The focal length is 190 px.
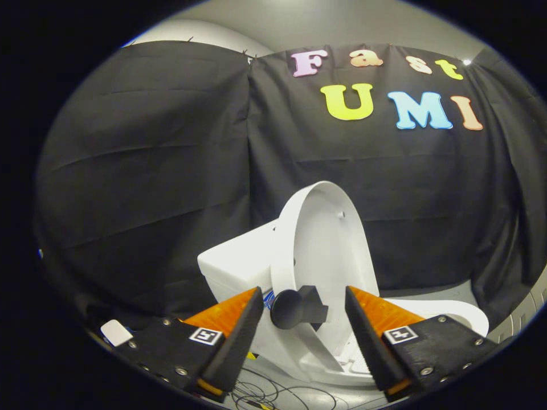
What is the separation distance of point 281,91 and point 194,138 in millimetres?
712

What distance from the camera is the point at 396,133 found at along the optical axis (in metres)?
0.799

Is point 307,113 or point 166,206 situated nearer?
point 166,206

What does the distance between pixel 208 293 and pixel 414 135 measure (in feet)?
4.842

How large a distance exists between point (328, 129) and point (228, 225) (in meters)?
0.841

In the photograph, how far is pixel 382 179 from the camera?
86.4cm

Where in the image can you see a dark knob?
(294, 308)

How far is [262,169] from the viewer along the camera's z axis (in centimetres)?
111.8

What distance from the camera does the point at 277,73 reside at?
42.89 inches

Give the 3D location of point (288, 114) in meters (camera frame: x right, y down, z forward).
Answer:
(0.066, -0.675, 1.076)

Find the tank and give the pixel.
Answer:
[237,265]

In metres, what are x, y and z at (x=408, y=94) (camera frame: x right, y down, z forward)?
(0.778, -0.819, 0.724)

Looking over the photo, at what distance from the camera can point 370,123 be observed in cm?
86.5

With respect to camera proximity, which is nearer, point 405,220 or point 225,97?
point 405,220

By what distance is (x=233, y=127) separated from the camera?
107.0 cm

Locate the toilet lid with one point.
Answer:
(325, 245)

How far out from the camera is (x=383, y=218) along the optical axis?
2.863 feet

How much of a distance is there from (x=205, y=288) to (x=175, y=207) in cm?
47.0

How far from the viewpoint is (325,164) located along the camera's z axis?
0.997 metres
